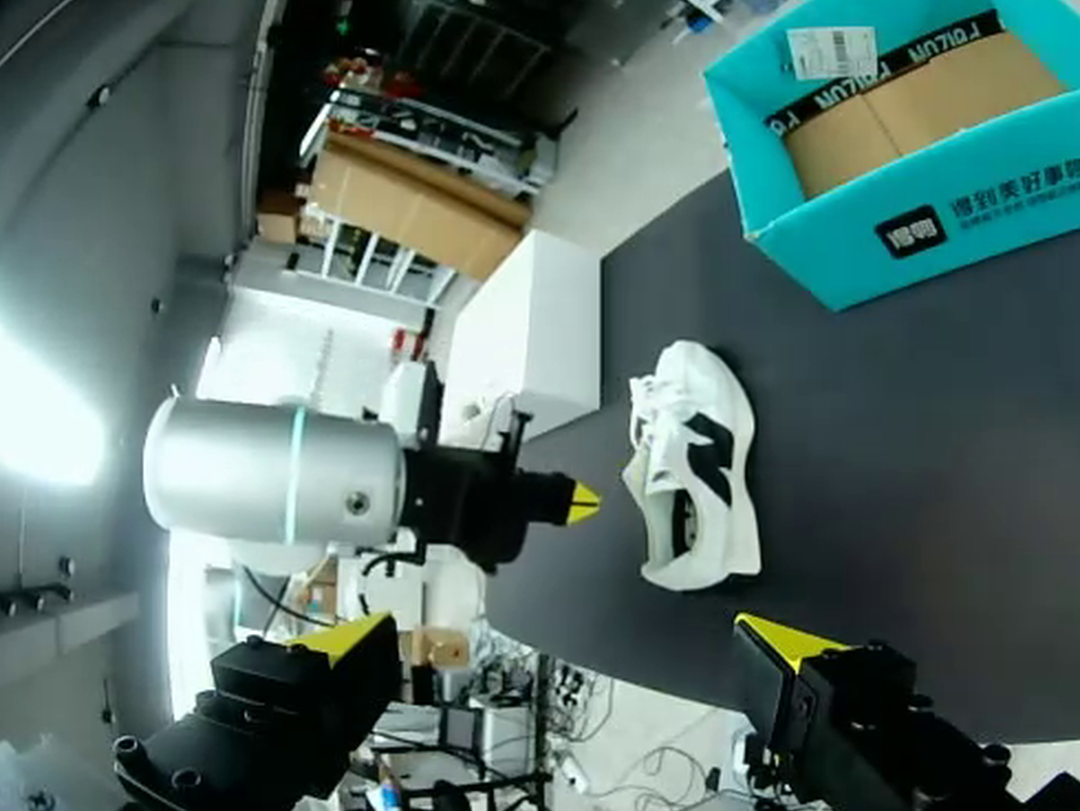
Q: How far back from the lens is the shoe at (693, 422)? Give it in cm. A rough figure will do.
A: 47 cm.
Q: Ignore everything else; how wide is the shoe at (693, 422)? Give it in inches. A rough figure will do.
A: 5 in.
